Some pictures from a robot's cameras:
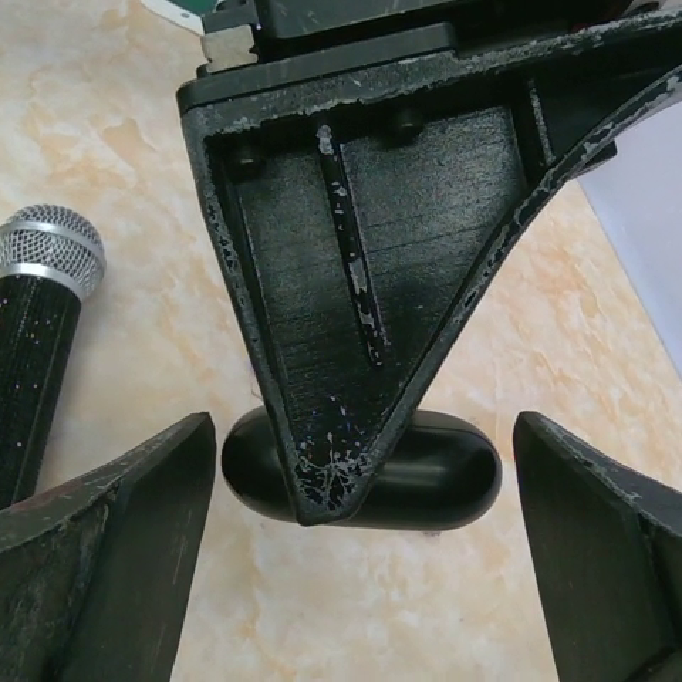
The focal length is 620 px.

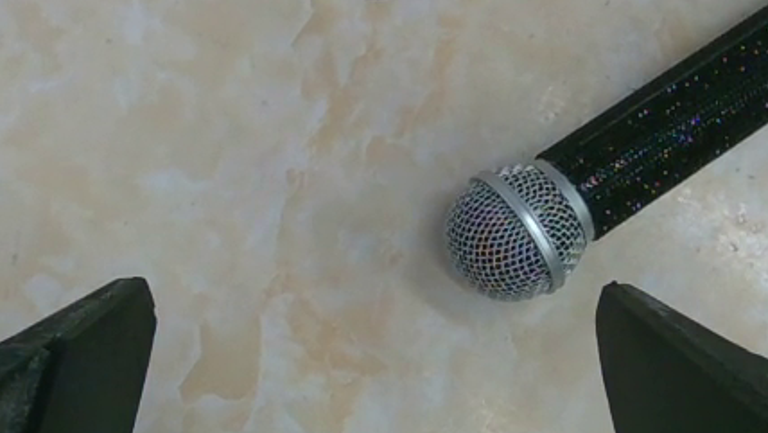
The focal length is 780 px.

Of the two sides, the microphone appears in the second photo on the right.
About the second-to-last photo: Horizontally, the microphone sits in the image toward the left.
